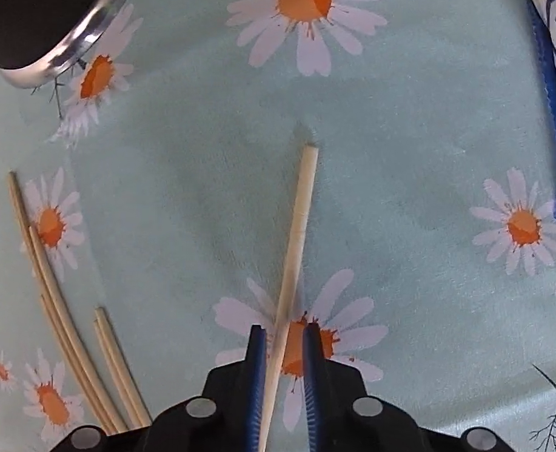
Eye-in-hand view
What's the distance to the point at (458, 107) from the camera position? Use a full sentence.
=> The point at (458, 107) sits 11.4 centimeters from the camera.
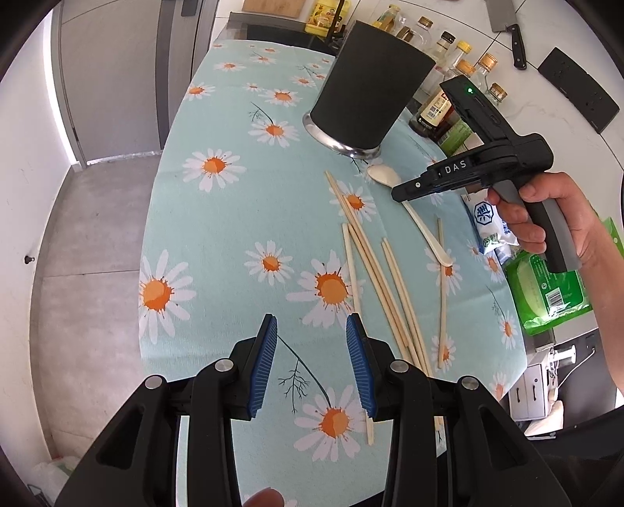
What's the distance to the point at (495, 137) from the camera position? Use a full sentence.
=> The point at (495, 137) sits 14.3 centimeters from the camera.
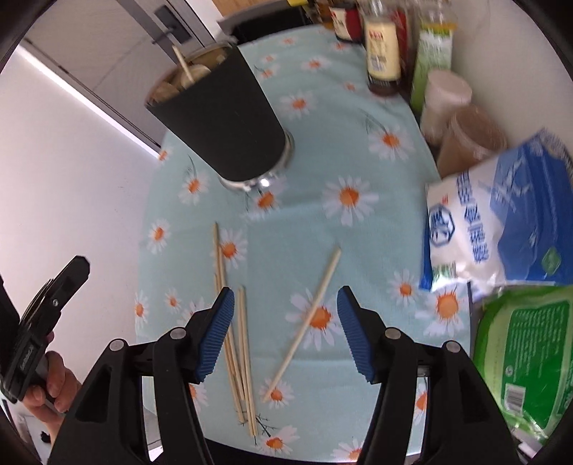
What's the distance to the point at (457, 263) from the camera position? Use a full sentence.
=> The point at (457, 263) sits 15.2 centimeters from the camera.
